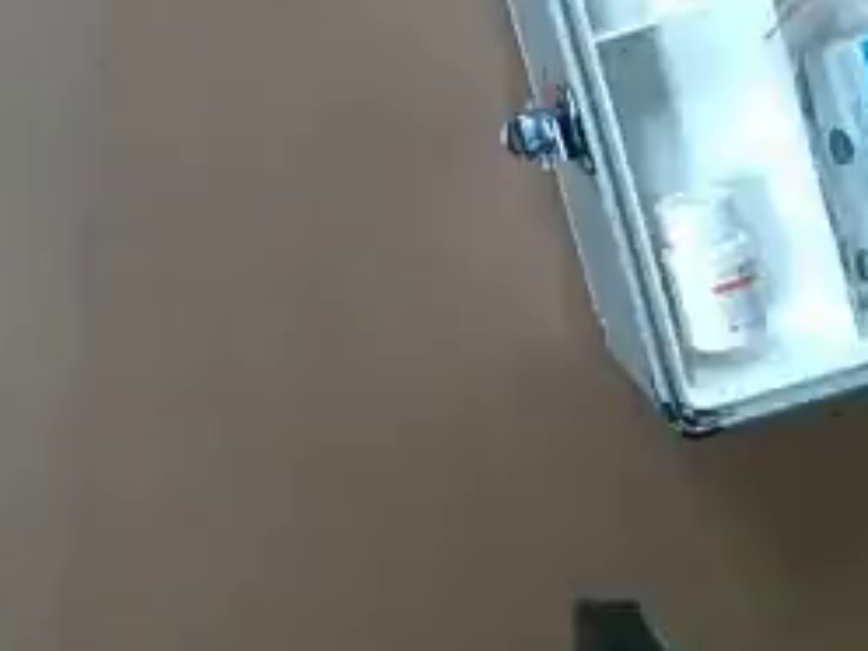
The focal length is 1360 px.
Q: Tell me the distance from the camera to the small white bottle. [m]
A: 0.504 m
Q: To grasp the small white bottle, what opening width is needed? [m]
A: 0.034 m
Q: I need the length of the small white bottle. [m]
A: 0.061 m
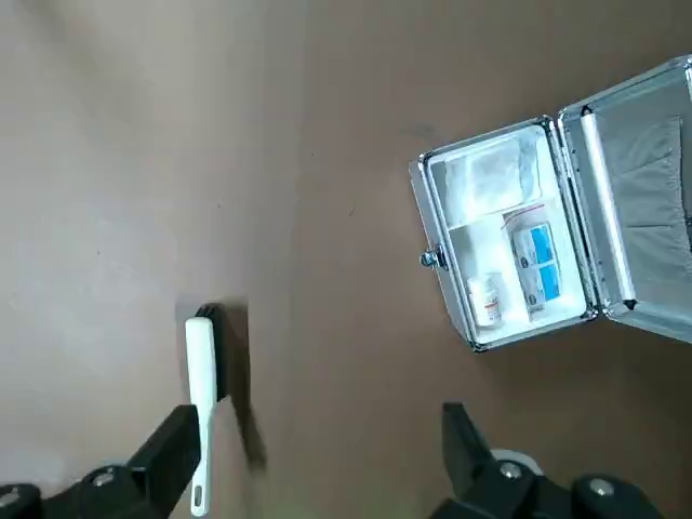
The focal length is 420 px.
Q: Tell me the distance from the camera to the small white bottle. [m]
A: 0.506 m
